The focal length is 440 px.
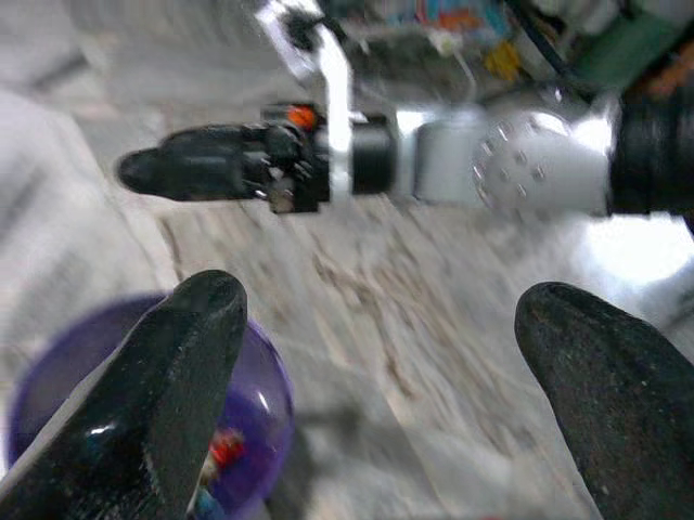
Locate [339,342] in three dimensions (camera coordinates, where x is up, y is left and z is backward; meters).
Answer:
(-0.177, 0.017, -0.948)

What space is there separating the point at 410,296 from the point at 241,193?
0.906 m

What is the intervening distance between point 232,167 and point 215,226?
796 millimetres

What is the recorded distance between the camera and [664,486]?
60mm

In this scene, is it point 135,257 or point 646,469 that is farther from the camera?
point 135,257

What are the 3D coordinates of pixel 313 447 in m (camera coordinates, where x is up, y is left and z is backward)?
(-0.341, 0.062, -0.801)

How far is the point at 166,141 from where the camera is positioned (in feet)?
0.797

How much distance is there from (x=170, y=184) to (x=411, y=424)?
2.600 feet

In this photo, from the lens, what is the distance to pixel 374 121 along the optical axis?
0.792ft

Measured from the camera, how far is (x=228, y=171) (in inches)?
9.34

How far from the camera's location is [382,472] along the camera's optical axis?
2.699 ft

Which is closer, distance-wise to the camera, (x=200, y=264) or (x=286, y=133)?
(x=286, y=133)

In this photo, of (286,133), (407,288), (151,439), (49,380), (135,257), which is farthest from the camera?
(407,288)

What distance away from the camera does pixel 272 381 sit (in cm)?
56.9

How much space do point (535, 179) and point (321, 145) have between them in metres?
0.109

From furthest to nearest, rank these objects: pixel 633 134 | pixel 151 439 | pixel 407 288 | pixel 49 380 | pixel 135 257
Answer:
pixel 407 288 > pixel 135 257 > pixel 49 380 > pixel 633 134 > pixel 151 439

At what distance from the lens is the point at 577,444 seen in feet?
0.266

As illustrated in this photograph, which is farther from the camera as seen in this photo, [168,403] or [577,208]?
[577,208]

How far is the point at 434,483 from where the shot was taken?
849mm

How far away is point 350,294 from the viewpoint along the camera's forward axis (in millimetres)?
1041

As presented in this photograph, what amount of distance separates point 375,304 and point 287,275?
0.725 feet

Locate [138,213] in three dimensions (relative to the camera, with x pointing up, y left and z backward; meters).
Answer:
(0.100, 0.446, -0.937)

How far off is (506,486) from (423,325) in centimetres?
38.2
